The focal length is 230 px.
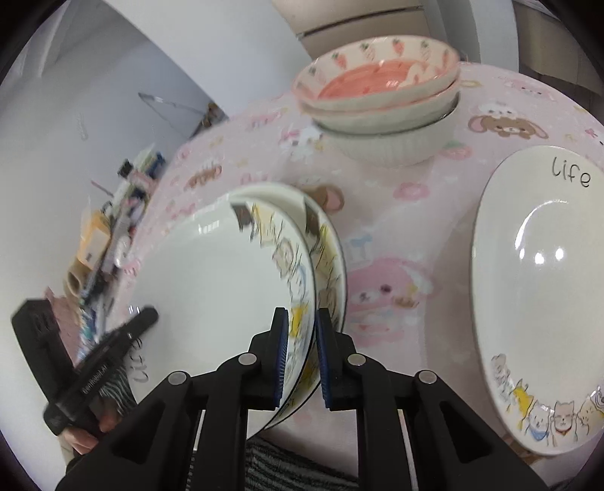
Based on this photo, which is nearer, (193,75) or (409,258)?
(409,258)

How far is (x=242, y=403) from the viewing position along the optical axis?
58 mm

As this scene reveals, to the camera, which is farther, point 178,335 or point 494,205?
point 178,335

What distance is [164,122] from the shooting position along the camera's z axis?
2123 mm

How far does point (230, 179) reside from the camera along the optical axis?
281mm

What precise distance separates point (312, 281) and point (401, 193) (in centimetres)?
10.0

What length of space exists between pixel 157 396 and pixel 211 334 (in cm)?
13.2

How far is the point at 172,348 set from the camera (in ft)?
0.581

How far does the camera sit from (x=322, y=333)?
0.092m

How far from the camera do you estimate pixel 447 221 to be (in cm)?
13.6

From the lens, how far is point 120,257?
35.5 cm

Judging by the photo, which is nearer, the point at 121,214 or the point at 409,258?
the point at 409,258

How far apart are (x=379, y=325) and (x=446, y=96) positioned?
143 millimetres

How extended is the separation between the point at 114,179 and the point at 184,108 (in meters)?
1.344

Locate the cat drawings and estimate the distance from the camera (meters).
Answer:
(290, 272), 0.147 meters

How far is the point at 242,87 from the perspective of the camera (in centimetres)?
128.6

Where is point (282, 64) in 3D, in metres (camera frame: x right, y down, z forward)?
(-0.121, -1.208, 1.106)

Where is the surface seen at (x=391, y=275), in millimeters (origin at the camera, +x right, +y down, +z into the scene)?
(58, 14, 142)
